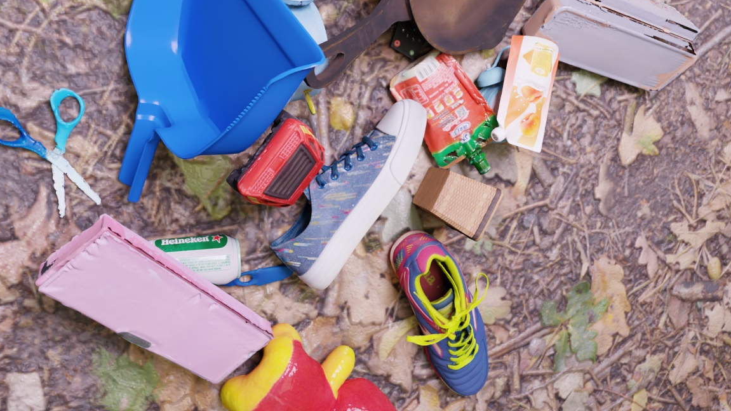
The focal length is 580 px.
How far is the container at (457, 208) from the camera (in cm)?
66.5
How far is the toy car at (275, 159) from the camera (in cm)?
55.9
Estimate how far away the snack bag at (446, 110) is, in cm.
66.5
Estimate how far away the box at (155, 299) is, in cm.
57.0
